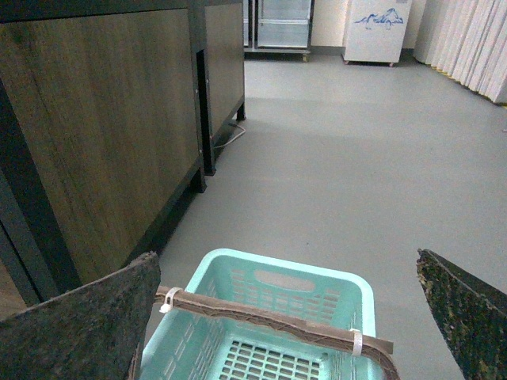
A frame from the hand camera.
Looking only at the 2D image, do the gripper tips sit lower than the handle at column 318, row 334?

No.

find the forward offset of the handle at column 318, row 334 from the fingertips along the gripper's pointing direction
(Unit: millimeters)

Close to 112 mm.

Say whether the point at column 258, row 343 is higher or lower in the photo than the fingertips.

The point at column 258, row 343 is lower in the photo.

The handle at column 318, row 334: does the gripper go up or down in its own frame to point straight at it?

The gripper should go down.

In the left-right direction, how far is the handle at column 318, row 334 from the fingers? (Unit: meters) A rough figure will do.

That's 0.05 m right.

